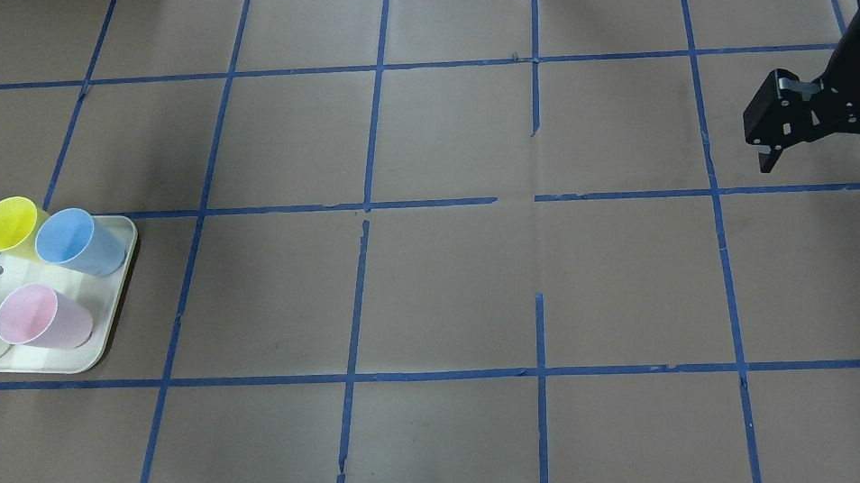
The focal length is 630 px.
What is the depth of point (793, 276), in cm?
81.8
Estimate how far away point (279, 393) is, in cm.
79.4
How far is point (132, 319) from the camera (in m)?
0.84
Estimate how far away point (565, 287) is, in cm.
83.1
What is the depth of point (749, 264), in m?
0.83
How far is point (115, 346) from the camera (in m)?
0.83
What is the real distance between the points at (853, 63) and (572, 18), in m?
0.66
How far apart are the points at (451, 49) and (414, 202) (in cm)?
26.7
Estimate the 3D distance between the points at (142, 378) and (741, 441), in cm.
75.0
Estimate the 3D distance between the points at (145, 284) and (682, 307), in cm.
72.4
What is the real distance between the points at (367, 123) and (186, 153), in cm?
27.5
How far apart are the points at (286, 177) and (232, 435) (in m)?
0.36
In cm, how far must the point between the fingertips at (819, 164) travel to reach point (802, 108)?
7.4
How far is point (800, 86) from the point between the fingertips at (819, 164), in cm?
11.2
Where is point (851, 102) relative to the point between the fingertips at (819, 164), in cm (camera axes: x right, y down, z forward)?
-3.4, -3.3, -11.6
